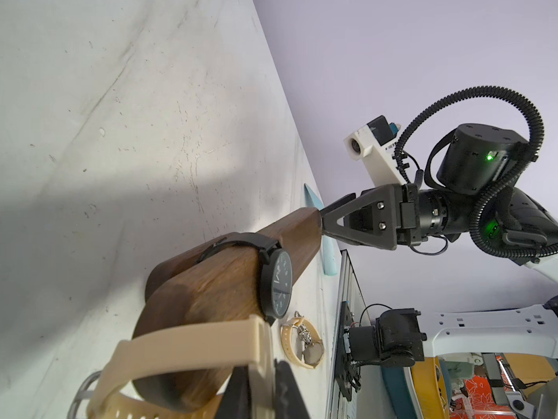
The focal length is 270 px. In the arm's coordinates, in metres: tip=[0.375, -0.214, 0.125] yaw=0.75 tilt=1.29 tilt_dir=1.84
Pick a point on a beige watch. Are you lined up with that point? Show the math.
Beige watch: at (177, 354)
Going straight down, the gripper lands at: (212, 379)
Gap right in the image ≈ -0.028 m
Gap up in the image ≈ 0.005 m
Image right, in the arm's axes = (cos(yaw), sin(yaw)) = (cos(0.75), sin(0.75)) = (0.732, 0.682)
Image up, in the arm's axes = (-sin(yaw), cos(yaw)) = (-0.682, 0.732)
Move = gap right * image right + gap up * image up = -0.028 * (0.732, 0.682) + 0.005 * (-0.682, 0.732) = (-0.024, -0.015) m
New position = tip + move = (0.375, -0.214) + (-0.024, -0.015) = (0.351, -0.229) m
Length of the move = sqrt((-0.024)^2 + (-0.015)^2) = 0.028 m
Lined up (within 0.02 m)? 0.028 >= 0.02, so no
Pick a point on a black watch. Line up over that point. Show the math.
Black watch: at (275, 280)
Going straight down, the gripper lands at: (212, 379)
Gap right in the image ≈ 0.037 m
Gap up in the image ≈ 0.048 m
Image right, in the arm's axes = (cos(yaw), sin(yaw)) = (cos(0.75), sin(0.75)) = (0.732, 0.682)
Image up, in the arm's axes = (-sin(yaw), cos(yaw)) = (-0.682, 0.732)
Move = gap right * image right + gap up * image up = 0.037 * (0.732, 0.682) + 0.048 * (-0.682, 0.732) = (-0.006, 0.060) m
New position = tip + move = (0.375, -0.214) + (-0.006, 0.060) = (0.369, -0.154) m
Length of the move = sqrt((-0.006)^2 + 0.060^2) = 0.060 m
Lined up before the move (within 0.02 m)? 0.060 >= 0.02, so no
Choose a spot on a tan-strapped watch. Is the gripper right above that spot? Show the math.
Tan-strapped watch: at (298, 324)
Going straight down, the gripper lands at: (212, 379)
Gap right in the image ≈ 0.237 m
Gap up in the image ≈ 0.073 m
Image right, in the arm's axes = (cos(yaw), sin(yaw)) = (cos(0.75), sin(0.75)) = (0.732, 0.682)
Image up, in the arm's axes = (-sin(yaw), cos(yaw)) = (-0.682, 0.732)
Move = gap right * image right + gap up * image up = 0.237 * (0.732, 0.682) + 0.073 * (-0.682, 0.732) = (0.124, 0.215) m
New position = tip + move = (0.375, -0.214) + (0.124, 0.215) = (0.499, 0.001) m
Length of the move = sqrt(0.124^2 + 0.215^2) = 0.248 m
Lined up (within 0.02 m)? 0.248 >= 0.02, so no
